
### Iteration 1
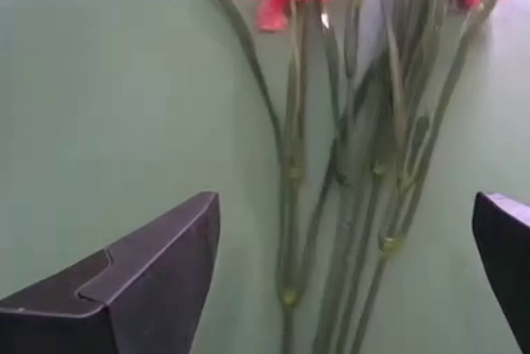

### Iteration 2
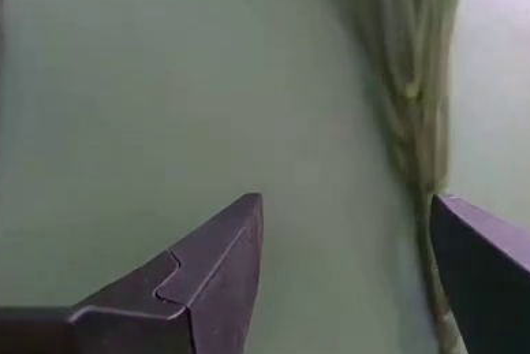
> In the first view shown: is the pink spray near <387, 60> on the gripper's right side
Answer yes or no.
yes
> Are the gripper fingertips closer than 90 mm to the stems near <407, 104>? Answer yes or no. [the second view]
yes
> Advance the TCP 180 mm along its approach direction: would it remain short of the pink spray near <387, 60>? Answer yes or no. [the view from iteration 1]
no
